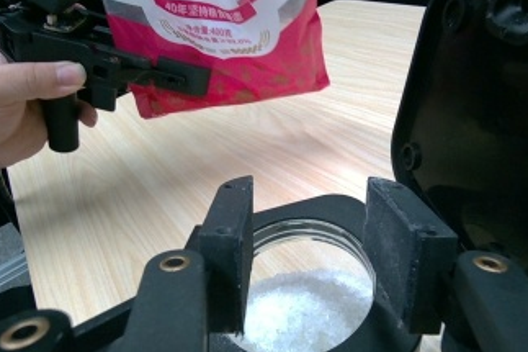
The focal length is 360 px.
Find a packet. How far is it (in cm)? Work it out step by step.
Position in the image: (242, 31)
Edges: (128, 52), (319, 24)
Apparent span = √((319 - 128)² + (52 - 24)²) = 193 px
Physical span ≈ 13.5 cm
Distance from the camera = focal length · physical span / apparent span = 360 · 13.5 / 193 = 25.2 cm
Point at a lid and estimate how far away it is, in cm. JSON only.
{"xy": [509, 149], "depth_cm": 8.5}
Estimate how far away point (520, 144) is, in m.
0.082
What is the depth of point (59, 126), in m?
0.281
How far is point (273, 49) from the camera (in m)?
0.249
